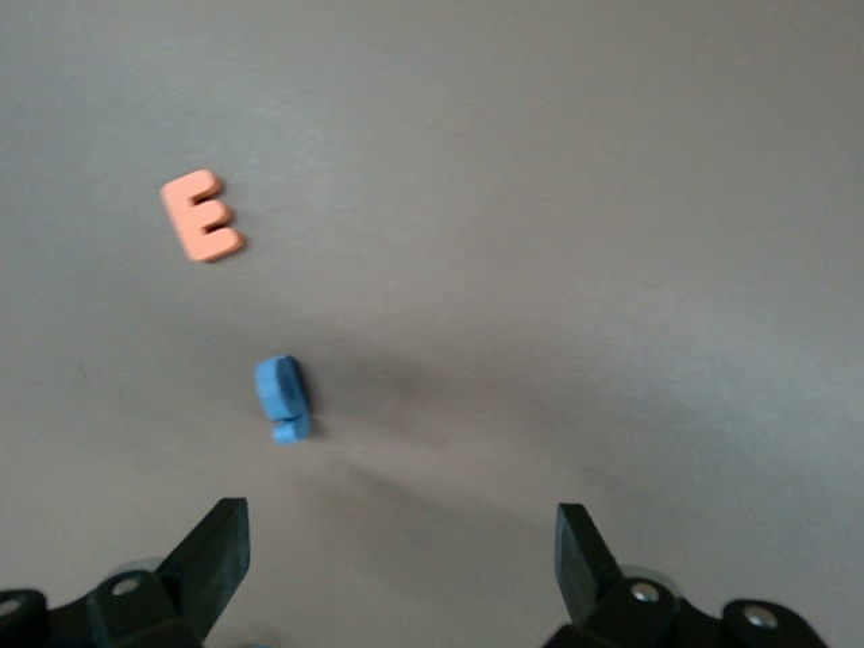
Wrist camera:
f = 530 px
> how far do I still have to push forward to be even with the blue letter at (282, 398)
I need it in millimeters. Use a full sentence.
Moving straight along its axis, the tool tip reaches the level of the blue letter at (282, 398) after 39 millimeters.
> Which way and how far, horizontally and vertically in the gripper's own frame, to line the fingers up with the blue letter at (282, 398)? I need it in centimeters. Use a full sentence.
Aligning the claw with the blue letter at (282, 398) in the tool frame takes 4.9 centimeters left and 3.2 centimeters up.
